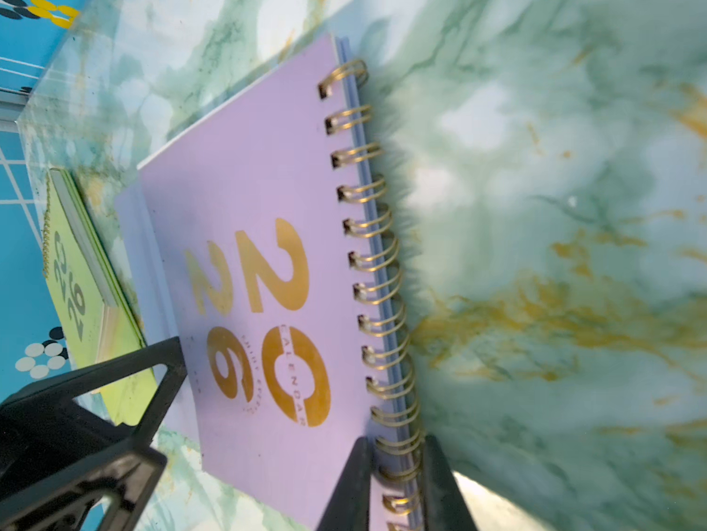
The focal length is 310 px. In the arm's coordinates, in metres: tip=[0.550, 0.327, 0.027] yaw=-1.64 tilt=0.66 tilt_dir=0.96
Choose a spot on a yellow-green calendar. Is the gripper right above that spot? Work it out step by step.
Yellow-green calendar: at (80, 292)
Going straight down, the gripper lands at: (388, 454)
Gap right in the image ≈ -0.324 m
Gap up in the image ≈ 0.010 m
Image right, in the arm's axes = (cos(yaw), sin(yaw)) = (cos(-1.64), sin(-1.64)) = (-0.069, -0.998)
Image up, in the arm's axes = (-sin(yaw), cos(yaw)) = (0.998, -0.069)
Move = gap right × image right + gap up × image up = -0.324 × (-0.069, -0.998) + 0.010 × (0.998, -0.069) = (0.032, 0.323) m
Target = tip + move = (0.550, 0.327) + (0.032, 0.323) = (0.582, 0.650) m
Distance to move = √(0.032² + 0.323²) = 0.325 m
Lined up (within 0.02 m)? 0.325 ≥ 0.02, so no
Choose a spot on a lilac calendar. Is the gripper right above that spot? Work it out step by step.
Lilac calendar: at (260, 301)
Going straight down, the gripper lands at: (388, 454)
Gap right in the image ≈ -0.057 m
Gap up in the image ≈ 0.037 m
Image right, in the arm's axes = (cos(yaw), sin(yaw)) = (cos(-1.64), sin(-1.64)) = (-0.069, -0.998)
Image up, in the arm's axes = (-sin(yaw), cos(yaw)) = (0.998, -0.069)
Move = gap right × image right + gap up × image up = -0.057 × (-0.069, -0.998) + 0.037 × (0.998, -0.069) = (0.041, 0.054) m
Target = tip + move = (0.550, 0.327) + (0.041, 0.054) = (0.591, 0.381) m
Distance to move = √(0.041² + 0.054²) = 0.068 m
Lined up (within 0.02 m)? 0.068 ≥ 0.02, so no
